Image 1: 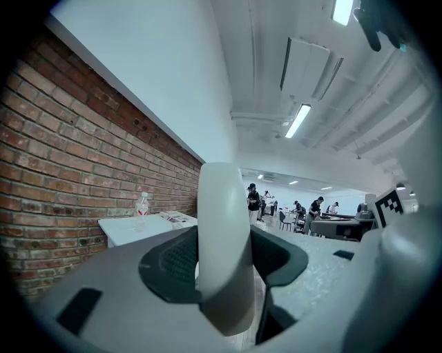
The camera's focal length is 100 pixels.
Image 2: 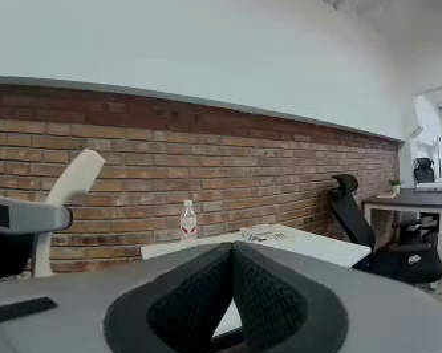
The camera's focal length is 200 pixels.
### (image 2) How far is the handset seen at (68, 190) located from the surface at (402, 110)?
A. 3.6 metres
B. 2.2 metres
A. 3.6 metres

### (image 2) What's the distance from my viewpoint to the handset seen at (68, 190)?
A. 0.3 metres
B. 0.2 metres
B. 0.2 metres

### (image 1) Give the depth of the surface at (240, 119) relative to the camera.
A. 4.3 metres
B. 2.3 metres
B. 2.3 metres

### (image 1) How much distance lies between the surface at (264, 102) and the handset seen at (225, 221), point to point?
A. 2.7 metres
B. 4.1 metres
A. 2.7 metres

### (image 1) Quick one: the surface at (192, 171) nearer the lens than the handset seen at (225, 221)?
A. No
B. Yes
A. No

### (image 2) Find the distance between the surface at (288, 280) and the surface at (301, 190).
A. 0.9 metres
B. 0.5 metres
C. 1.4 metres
C. 1.4 metres

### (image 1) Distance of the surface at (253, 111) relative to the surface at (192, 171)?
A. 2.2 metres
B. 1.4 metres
A. 2.2 metres

